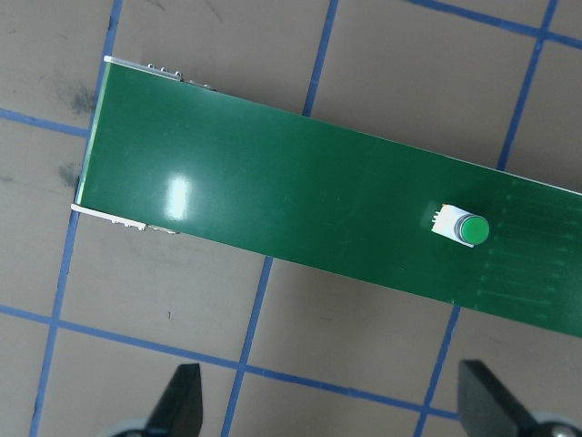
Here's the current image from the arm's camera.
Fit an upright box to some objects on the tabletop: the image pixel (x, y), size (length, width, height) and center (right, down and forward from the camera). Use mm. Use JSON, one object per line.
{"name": "white bottle with green cap", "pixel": [456, 224], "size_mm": [32, 31, 63], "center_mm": [161, 6, 404]}

